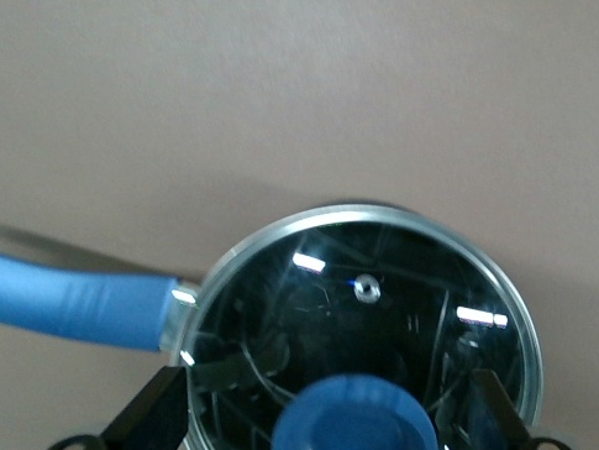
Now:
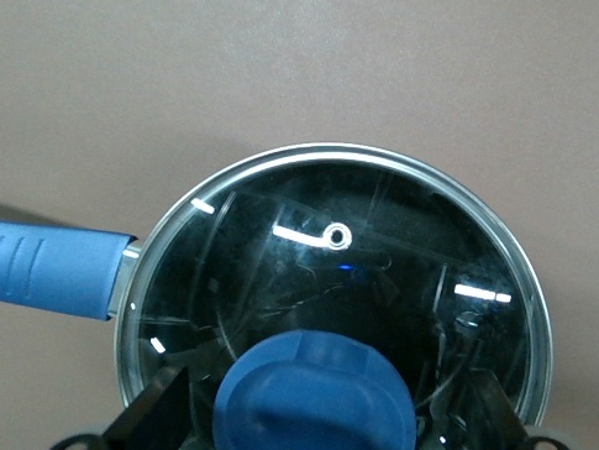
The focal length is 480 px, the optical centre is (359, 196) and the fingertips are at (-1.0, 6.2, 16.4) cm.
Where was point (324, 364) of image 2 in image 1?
[364, 404]
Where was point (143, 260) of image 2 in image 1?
[197, 307]
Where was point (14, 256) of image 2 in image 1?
[83, 302]
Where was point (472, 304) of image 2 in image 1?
[472, 326]
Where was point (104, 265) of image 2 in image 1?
[157, 305]
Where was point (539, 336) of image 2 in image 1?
[530, 355]
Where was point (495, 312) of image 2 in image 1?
[493, 333]
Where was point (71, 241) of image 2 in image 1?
[128, 285]
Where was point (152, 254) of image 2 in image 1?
[204, 301]
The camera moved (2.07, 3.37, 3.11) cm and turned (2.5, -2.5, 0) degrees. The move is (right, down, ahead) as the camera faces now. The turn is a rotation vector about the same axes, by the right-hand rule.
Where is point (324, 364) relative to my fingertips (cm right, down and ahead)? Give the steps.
Match in image 1: (364, 404)
Lens distortion: small
Without the rotation = (364, 404) rotated by (-2.5, 2.5, 0) degrees = (385, 430)
Shift in y = 430 - 364 = 66 px
Pixels from centre = 430 - 196 = 234 px
Depth = (focal length × move down - pixels from centre × move ahead) / shift = (480 × 3.37 - 234 × 3.11) / 66 = (1617.6 - 727.74) / 66 = 889.86 / 66 = 13.5 cm
Right of the camera = (x - centre x) × depth / focal length = (324 - 359) × 13.5 / 480 = -1.0 cm
Down from the camera = (y - centre y) × depth / focal length = (364 - 196) × 13.5 / 480 = 4.7 cm
Offset = (right, down, depth) - fingertips = (-1.0, 4.7, 13.5) - (-1.0, 6.2, 16.4) = (0.0, -1.5, -2.9) cm
Between the fingers? maybe
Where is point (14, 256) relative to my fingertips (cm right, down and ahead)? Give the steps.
Match in image 1: (83, 302)
Lens distortion: small
Without the rotation = (83, 302) rotated by (-2.5, 2.5, 0) degrees = (107, 321)
Shift in x = 107 - 14 = 93 px
Pixels from centre = 107 - 359 = -252 px
Depth = (focal length × move right - pixels from centre × move ahead) / shift = (480 × 2.07 - (-252) × 3.11) / 93 = (993.6 - (-783.72)) / 93 = 1777.32 / 93 = 19.1 cm
Right of the camera ≈ -13.9 cm
Down from the camera ≈ 2.4 cm
Offset = (right, down, depth) - fingertips = (-13.9, 2.4, 19.1) - (-1.0, 6.2, 16.4) = (-12.9, -3.8, 2.7) cm
Between the fingers? no
